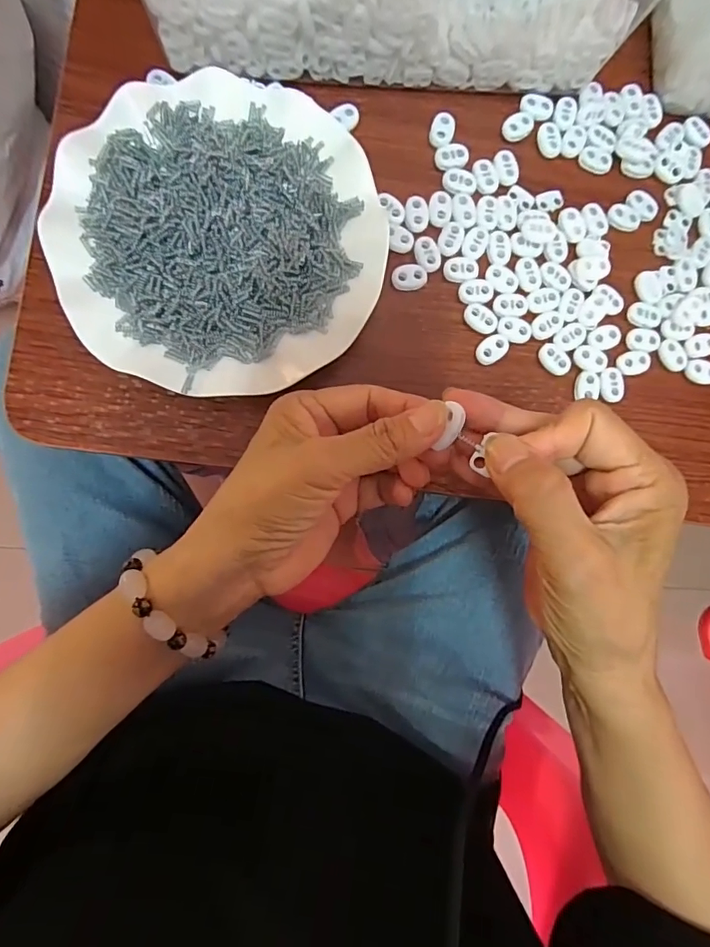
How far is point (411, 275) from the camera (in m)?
0.312
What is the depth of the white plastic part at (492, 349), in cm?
31.7
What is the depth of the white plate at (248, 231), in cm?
29.2
